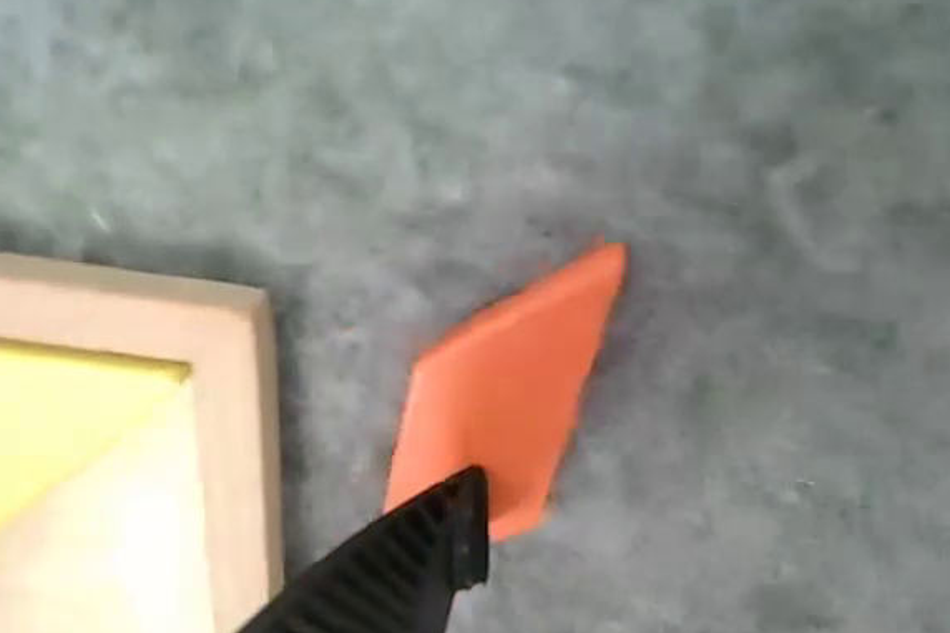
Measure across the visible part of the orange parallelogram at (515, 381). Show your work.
Real size ≈ 2.5 cm
Endpoints: (426, 352), (581, 403)
Apparent size = sqrt((581 - 426)^2 + (403 - 352)^2) = 163 px
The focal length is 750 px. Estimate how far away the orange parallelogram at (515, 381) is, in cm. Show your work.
Depth = focal length * real size / apparent size = 750 * 2.5 / 163 = 11.5 cm
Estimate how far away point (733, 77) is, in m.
0.101
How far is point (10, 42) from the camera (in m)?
0.101
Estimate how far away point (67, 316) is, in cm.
10.7
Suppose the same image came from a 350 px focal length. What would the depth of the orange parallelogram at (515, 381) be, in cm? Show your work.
Depth = focal length * real size / apparent size = 350 * 2.5 / 163 = 5.4 cm
